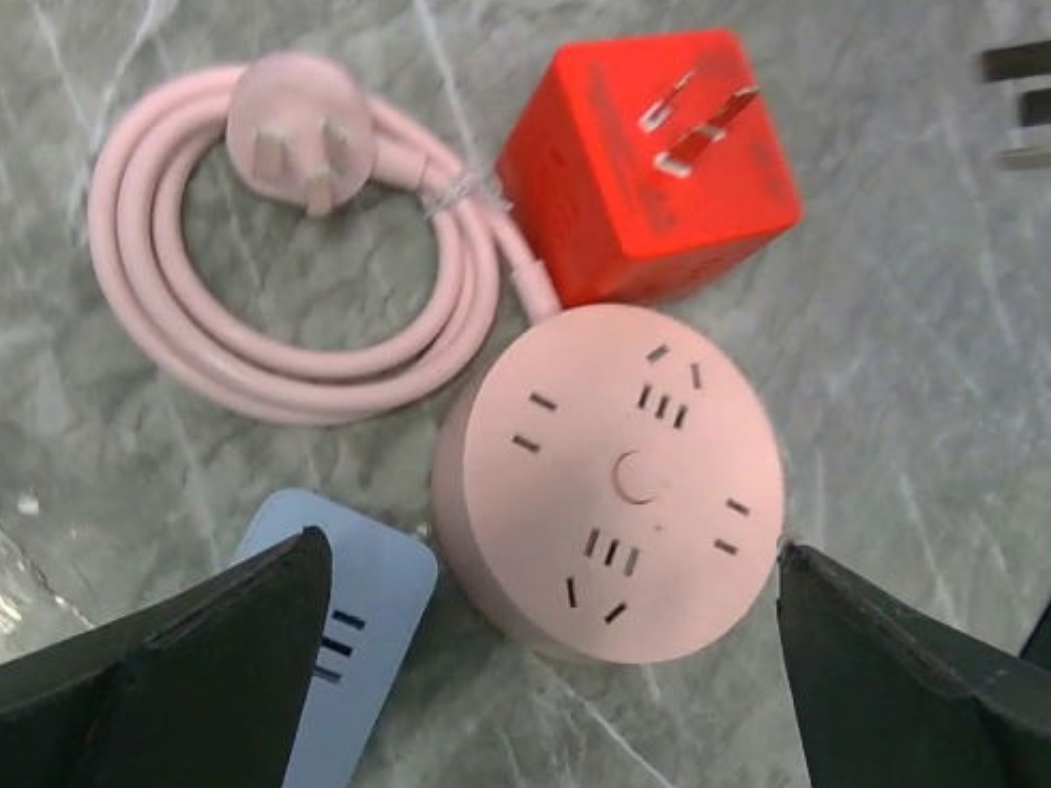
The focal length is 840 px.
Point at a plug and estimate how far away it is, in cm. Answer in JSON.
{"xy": [650, 164], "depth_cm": 21.6}
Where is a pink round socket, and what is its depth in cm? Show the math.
Pixel: (610, 477)
Endpoints: (609, 305), (609, 662)
Apparent size = 662 − 305 = 357 px
Actual size ≈ 9.7 cm
Distance from the camera = focal length × actual size / apparent size = 840 × 9.7 / 357 = 22.8 cm
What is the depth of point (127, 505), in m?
0.202
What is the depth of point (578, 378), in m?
0.228
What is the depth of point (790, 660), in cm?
14.1
